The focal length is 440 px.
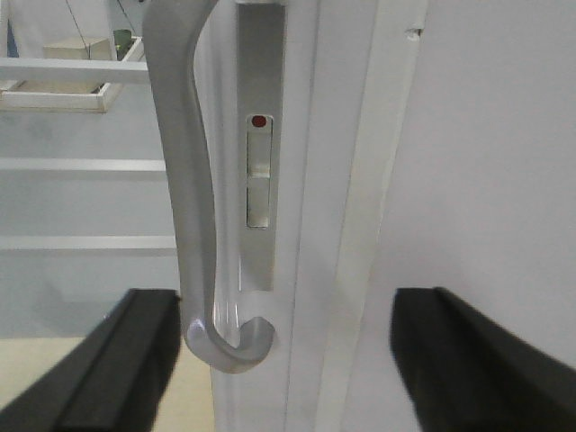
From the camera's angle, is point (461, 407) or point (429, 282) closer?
point (461, 407)

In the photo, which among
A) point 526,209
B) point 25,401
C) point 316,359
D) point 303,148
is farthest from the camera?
point 316,359

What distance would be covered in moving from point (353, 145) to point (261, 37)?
91 mm

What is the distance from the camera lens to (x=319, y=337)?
39.8 cm

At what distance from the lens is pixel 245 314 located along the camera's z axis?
37.0cm

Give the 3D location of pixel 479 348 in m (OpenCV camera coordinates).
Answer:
(0.037, 0.029, 0.087)

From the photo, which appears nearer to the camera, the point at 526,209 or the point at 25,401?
the point at 25,401

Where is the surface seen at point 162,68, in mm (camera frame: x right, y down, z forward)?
(-58, -60, 205)

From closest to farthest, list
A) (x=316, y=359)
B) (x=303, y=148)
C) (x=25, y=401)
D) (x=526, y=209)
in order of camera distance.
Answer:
(x=25, y=401) → (x=303, y=148) → (x=526, y=209) → (x=316, y=359)

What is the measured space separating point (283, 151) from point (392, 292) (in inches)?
6.77

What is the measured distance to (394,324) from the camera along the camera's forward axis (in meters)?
0.117

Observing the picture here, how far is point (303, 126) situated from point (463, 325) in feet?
0.667

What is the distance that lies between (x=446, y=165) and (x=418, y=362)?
9.52 inches

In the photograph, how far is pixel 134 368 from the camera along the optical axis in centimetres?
8.2

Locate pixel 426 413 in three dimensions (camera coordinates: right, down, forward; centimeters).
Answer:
(2.8, 4.3, 9.1)

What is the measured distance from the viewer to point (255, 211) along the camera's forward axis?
1.036ft

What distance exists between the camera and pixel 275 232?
0.327m

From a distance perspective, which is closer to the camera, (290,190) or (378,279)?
(290,190)

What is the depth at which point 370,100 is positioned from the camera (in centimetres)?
28.1

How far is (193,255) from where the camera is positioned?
0.270 m

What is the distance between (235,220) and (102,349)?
23.2 centimetres

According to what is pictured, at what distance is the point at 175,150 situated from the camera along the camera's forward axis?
9.00 inches

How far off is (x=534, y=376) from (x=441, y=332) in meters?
0.023
